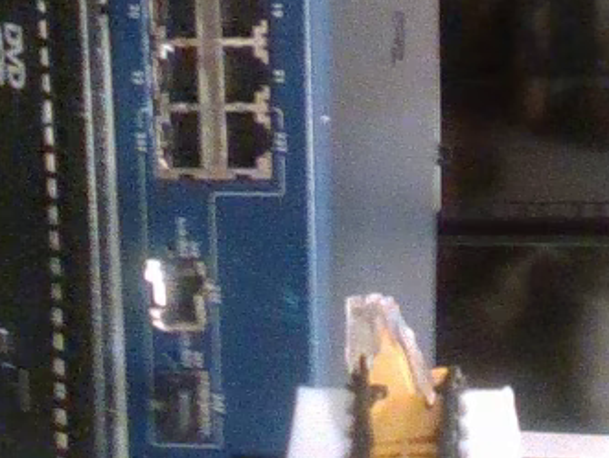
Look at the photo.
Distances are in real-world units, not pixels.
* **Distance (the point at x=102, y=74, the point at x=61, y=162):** 21 mm
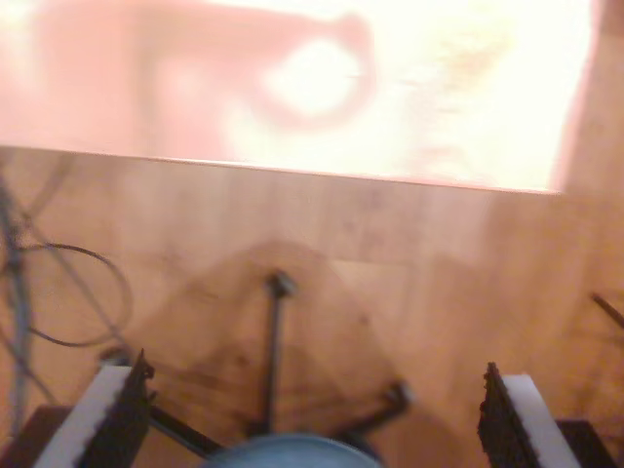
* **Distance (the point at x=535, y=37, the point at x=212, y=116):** 171 mm
